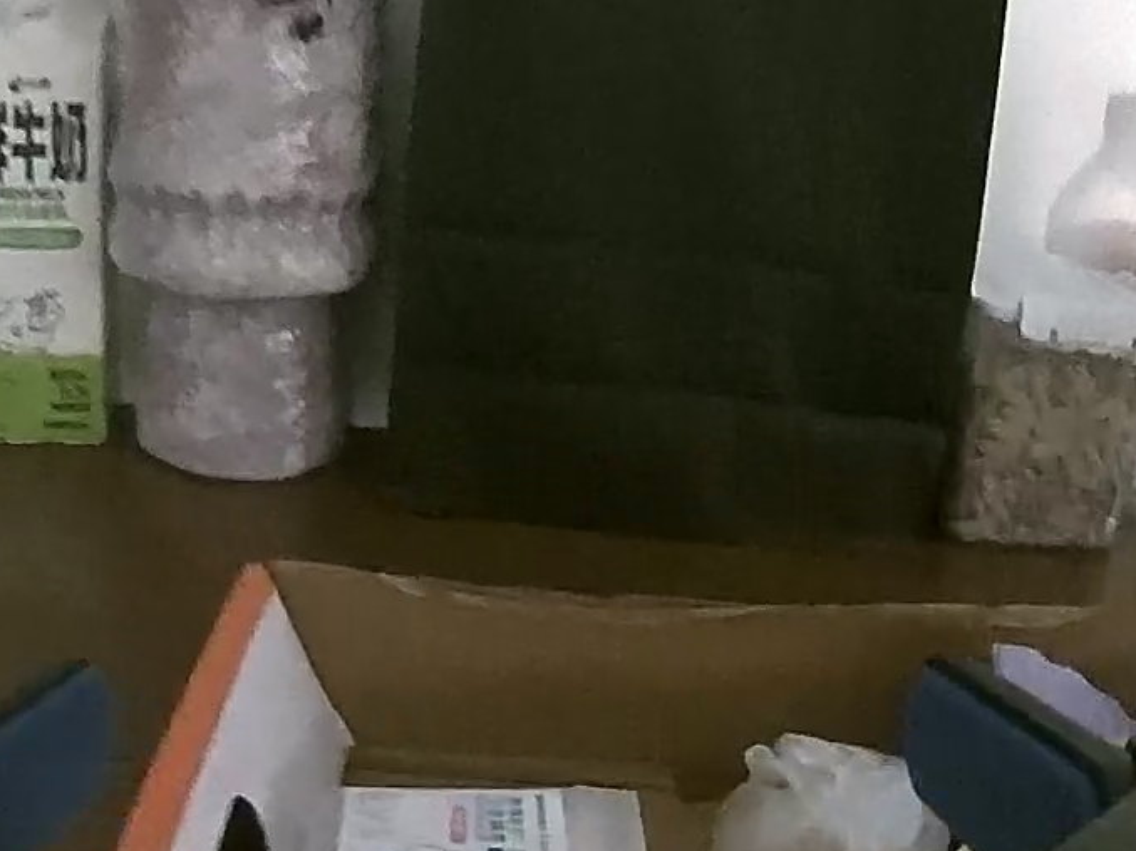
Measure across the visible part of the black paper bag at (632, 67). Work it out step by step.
Physical span ≈ 24.7 cm
Edges: (421, 46), (993, 105)
Span in the image = √((993 − 421)² + (105 − 46)²) = 575 px
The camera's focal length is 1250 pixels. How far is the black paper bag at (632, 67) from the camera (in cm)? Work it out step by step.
Distance from the camera = focal length × physical span / span in the image = 1250 × 24.7 / 575 = 53.7 cm
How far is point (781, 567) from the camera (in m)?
0.550
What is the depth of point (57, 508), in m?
0.547
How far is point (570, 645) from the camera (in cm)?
36.9
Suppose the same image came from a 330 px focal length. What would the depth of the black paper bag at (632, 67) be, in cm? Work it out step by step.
Distance from the camera = focal length × physical span / span in the image = 330 × 24.7 / 575 = 14.2 cm
